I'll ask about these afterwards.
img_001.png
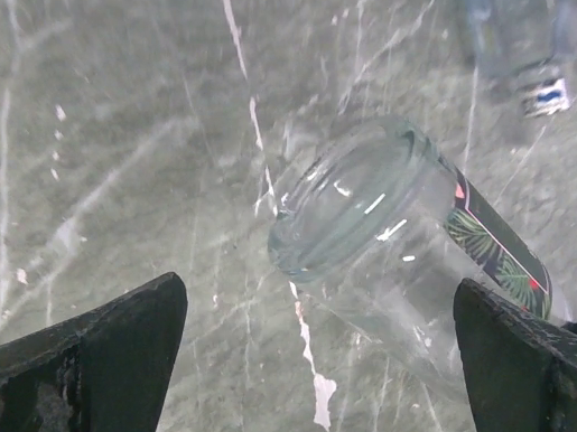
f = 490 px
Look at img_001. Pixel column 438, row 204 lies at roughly 19.5 cm from the camera.
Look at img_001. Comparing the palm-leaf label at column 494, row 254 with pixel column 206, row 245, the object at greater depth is pixel column 206, row 245.
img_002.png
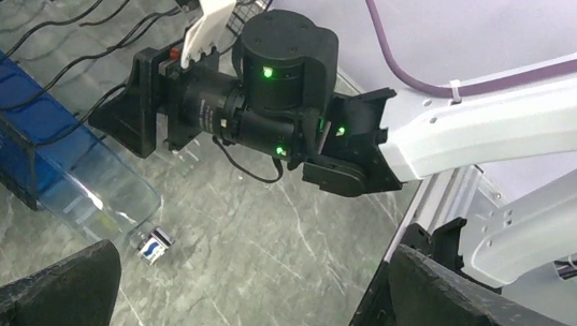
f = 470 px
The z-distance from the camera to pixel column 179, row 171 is 52.9 cm.
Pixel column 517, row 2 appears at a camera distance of 59.7 cm.
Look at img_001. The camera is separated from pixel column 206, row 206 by 28.2 cm.
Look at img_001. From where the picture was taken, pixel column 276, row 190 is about 29.8 cm away.
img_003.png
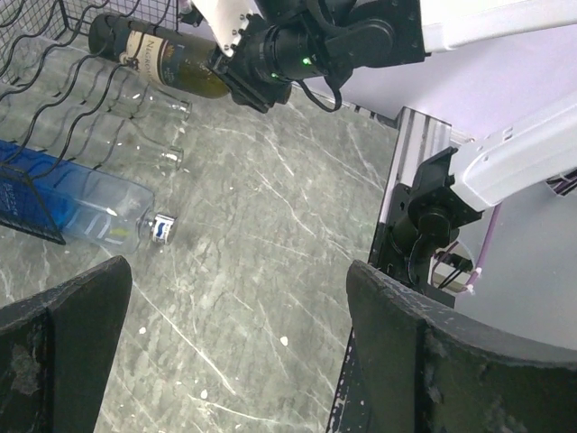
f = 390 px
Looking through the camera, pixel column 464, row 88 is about 67.9 cm away.
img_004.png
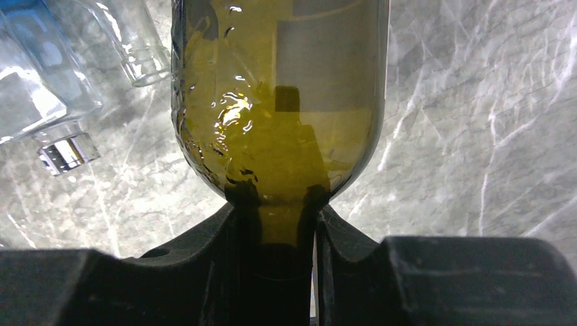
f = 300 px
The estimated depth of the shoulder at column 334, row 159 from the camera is 10.7 cm.
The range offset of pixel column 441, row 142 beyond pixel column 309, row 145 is 11.5 cm.
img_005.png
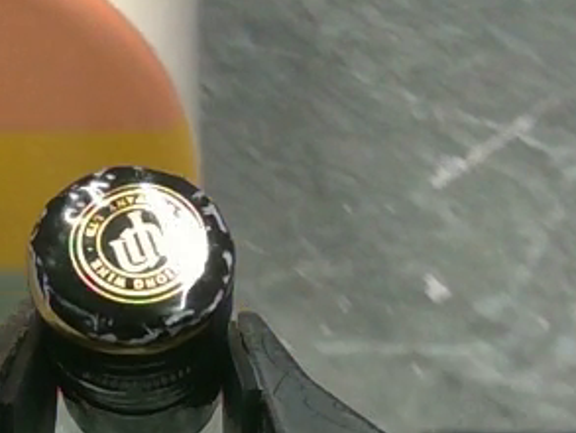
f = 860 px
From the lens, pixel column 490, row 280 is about 44.7 cm away.
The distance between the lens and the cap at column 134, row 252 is 11.1 cm.
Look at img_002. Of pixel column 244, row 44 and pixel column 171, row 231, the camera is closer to pixel column 244, row 44.
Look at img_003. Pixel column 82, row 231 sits 41.8 cm from the camera.
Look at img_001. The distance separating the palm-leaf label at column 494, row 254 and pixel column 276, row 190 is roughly 13.9 cm.
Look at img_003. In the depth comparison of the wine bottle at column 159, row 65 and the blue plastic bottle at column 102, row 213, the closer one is the blue plastic bottle.
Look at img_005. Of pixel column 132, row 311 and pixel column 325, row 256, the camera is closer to pixel column 132, row 311.
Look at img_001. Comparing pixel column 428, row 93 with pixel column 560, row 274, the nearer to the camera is pixel column 428, row 93.
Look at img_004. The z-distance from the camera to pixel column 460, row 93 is 20.4 cm.
